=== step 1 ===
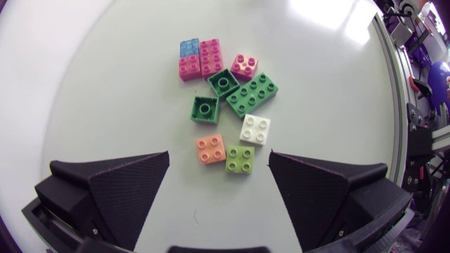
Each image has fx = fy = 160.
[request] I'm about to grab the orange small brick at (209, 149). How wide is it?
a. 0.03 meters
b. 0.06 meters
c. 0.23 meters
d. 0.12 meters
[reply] a
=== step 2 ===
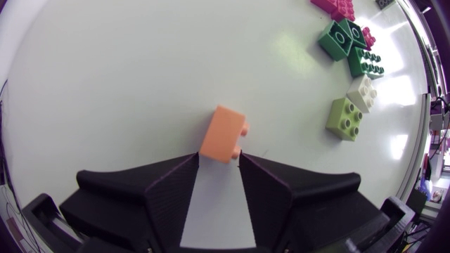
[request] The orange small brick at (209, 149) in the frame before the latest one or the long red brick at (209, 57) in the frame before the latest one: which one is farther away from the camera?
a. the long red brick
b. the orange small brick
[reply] a
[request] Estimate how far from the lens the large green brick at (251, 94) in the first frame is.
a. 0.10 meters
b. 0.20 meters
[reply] b
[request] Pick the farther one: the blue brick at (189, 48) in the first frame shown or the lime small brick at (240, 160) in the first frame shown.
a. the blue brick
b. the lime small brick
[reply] a
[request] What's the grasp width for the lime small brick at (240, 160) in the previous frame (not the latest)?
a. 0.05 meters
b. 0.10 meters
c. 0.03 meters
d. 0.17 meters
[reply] c
